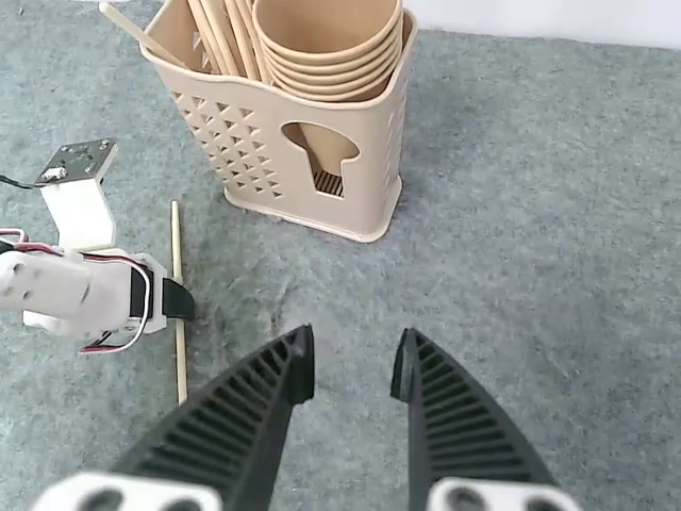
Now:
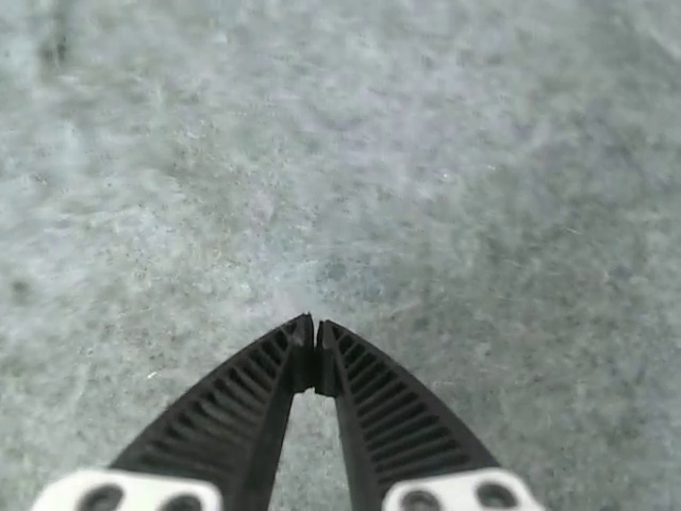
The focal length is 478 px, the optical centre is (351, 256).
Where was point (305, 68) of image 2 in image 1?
[393, 346]
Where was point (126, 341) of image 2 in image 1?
[287, 468]
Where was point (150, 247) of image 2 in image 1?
[307, 421]
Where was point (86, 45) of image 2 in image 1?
[292, 317]
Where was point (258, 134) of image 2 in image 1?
[366, 374]
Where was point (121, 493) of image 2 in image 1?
on the gripper
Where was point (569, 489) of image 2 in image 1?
out of view
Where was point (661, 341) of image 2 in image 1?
out of view
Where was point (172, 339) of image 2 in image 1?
[310, 472]
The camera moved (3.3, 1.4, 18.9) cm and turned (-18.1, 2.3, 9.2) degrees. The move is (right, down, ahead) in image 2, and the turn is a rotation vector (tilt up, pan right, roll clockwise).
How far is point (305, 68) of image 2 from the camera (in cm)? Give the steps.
In image 1: (393, 346)
Lens distortion: small
Without the rotation = (393, 346) rotated by (18.1, -2.3, -9.2) degrees = (375, 188)
Disparity in y = 188 - 68 = 120 px
Pixels from centre = 188 - 256 = -68 px
Depth = (focal length · move down - pixels from centre · move ahead) / disparity = (478 · 1.4 - (-68) · 18.9) / 120 = (669.2 - (-1285.2)) / 120 = 1954.4 / 120 = 16.3 cm
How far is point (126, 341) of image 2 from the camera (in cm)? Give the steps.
In image 1: (287, 468)
Lens distortion: small
Without the rotation = (287, 468) rotated by (18.1, -2.3, -9.2) degrees = (294, 314)
Disparity in x = 294 - 126 = 168 px
Pixels from centre = 294 - 351 = -57 px
Depth = (focal length · move right - pixels from centre · move ahead) / disparity = (478 · 3.3 - (-57) · 18.9) / 168 = (1577.4 - (-1077.3)) / 168 = 2654.7 / 168 = 15.8 cm
